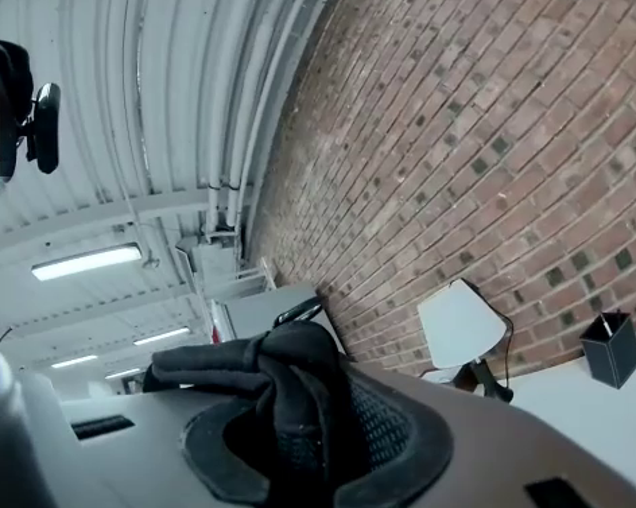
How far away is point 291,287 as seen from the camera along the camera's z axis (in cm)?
111.7

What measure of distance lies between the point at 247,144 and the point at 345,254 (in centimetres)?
106.5

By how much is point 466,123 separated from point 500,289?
477 millimetres

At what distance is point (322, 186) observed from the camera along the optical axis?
1.04 m

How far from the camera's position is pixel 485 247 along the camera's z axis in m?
0.47

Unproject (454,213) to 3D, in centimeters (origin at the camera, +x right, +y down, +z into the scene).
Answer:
(40.7, -12.4, 53.5)

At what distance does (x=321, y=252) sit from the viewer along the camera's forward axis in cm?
116.0

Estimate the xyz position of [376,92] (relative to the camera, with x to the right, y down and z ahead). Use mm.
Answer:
(221, -626, 655)

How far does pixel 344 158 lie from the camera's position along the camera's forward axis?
875 millimetres

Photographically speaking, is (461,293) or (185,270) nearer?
(461,293)

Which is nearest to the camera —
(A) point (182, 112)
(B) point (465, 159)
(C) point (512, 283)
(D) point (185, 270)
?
(C) point (512, 283)

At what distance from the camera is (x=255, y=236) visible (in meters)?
2.17

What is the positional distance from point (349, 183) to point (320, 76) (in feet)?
2.10

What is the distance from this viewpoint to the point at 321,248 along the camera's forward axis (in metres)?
1.15

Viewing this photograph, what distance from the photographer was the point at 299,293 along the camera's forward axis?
111.8 centimetres

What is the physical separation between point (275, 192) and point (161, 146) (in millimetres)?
1077

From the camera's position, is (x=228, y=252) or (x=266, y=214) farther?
(x=228, y=252)
